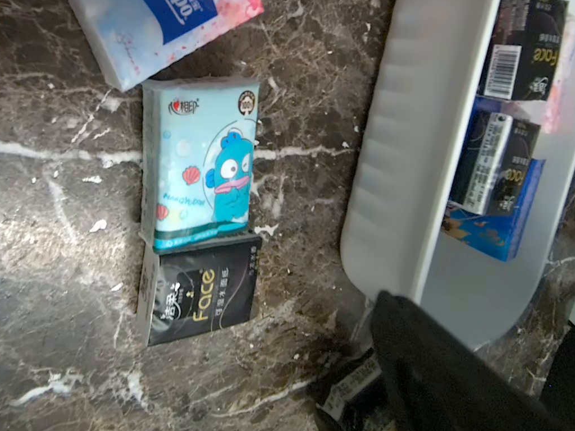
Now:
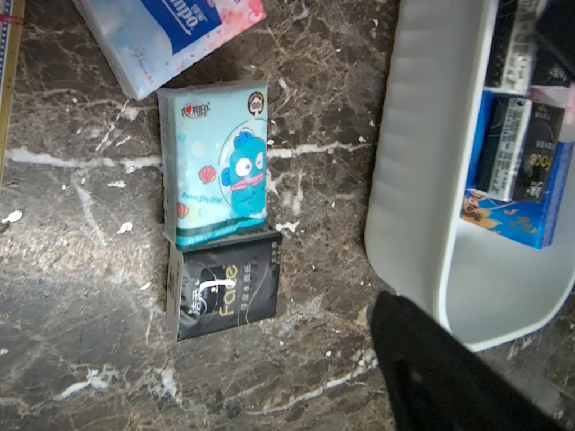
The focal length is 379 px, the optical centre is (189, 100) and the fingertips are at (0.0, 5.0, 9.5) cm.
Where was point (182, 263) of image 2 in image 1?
[158, 266]
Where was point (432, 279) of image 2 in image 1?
[408, 286]
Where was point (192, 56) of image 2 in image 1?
[183, 48]
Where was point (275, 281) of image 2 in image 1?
[252, 286]
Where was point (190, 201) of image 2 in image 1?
[171, 202]
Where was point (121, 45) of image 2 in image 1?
[107, 29]
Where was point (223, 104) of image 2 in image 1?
[213, 102]
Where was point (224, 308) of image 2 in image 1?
[199, 313]
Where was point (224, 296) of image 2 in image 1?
[199, 301]
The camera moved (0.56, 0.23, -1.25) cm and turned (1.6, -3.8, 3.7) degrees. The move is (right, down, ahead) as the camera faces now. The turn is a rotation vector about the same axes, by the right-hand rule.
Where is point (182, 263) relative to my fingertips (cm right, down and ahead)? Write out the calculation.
In image 1: (158, 266)
Lens distortion: small
Without the rotation = (158, 266) rotated by (-1.6, 3.8, -3.7) degrees = (194, 279)
Shift in y = 279 − 263 = 16 px
Pixels from centre = 279 − 100 = 179 px
Depth = (focal length × move down − pixels from centre × move ahead) ÷ shift = (379 × 0.23 − 179 × (-1.25)) ÷ 16 = (87.17 − (-223.75)) ÷ 16 = 310.92 ÷ 16 = 19.4 cm
Right of the camera ≈ -0.3 cm
Down from the camera ≈ 7.8 cm
Offset = (right, down, depth) − fingertips = (-0.3, 7.8, 19.4) − (0.0, 5.0, 9.5) = (-0.3, 2.8, 9.9) cm
If I closed now, would that point be between the fingertips? no
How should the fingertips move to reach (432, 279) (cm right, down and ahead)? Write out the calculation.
In image 1: (408, 286)
Lens distortion: small
Without the rotation = (408, 286) rotated by (-1.6, 3.8, -3.7) degrees = (459, 292)
Shift in x = 459 − 432 = 27 px
Pixels from centre = 459 − 189 = 270 px
Depth = (focal length × move right − pixels from centre × move ahead) ÷ shift = (379 × 0.56 − 270 × (-1.25)) ÷ 27 = (212.24 − (-337.5)) ÷ 27 = 549.74 ÷ 27 = 20.4 cm
Right of the camera ≈ 13.1 cm
Down from the camera ≈ 9.1 cm
Offset = (right, down, depth) − fingertips = (13.1, 9.1, 20.4) − (0.0, 5.0, 9.5) = (13.1, 4.1, 10.9) cm
If I closed now, would that point be between the fingertips? no
